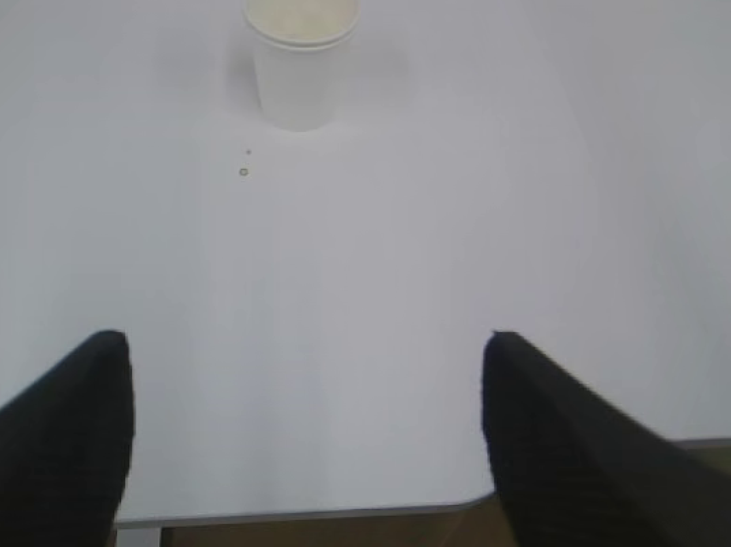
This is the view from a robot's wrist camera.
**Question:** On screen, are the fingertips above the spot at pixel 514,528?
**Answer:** yes

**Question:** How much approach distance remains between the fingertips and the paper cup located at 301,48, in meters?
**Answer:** 0.325

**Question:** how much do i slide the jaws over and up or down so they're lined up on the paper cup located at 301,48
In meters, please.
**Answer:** left by 0.001 and up by 0.014

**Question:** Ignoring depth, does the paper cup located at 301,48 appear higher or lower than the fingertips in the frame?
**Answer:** higher

